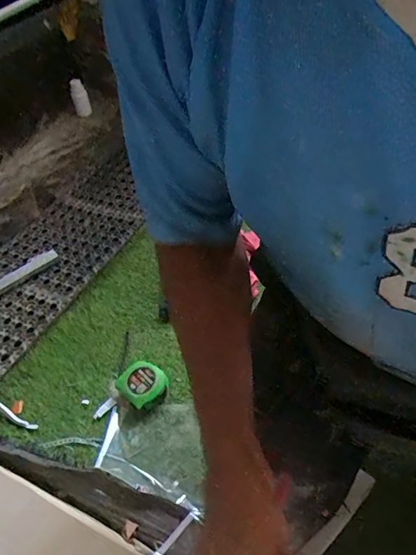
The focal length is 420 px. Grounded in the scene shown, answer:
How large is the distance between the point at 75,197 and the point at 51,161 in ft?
0.62

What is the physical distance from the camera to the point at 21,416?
0.76m

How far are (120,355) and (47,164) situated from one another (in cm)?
82.0

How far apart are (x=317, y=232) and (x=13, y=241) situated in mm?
1059

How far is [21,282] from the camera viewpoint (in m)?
1.00

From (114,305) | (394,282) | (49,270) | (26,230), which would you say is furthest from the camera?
(26,230)

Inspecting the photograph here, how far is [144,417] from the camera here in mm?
722

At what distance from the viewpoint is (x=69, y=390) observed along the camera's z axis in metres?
0.79

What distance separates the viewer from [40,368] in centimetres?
82.7

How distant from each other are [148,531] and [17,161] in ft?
3.85

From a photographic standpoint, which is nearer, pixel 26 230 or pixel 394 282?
pixel 394 282

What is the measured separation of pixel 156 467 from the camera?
663 millimetres

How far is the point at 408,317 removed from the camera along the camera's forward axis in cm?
30.1

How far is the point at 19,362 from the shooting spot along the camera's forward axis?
836 millimetres

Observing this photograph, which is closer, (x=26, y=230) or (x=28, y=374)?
(x=28, y=374)

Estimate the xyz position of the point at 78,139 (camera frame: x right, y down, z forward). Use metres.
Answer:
(-0.446, -0.475, 1.446)

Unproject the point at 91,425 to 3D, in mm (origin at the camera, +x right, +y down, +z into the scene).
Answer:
(-204, 260, 734)

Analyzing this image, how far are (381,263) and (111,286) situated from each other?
758 millimetres

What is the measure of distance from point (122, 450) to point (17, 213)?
796 mm

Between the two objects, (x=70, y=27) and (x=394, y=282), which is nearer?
(x=394, y=282)

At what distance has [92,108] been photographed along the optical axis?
1503 mm

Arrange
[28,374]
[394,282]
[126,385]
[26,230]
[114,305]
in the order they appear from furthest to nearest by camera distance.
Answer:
[26,230] → [114,305] → [28,374] → [126,385] → [394,282]

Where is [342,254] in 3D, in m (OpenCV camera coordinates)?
(0.089, -0.016, 0.278)
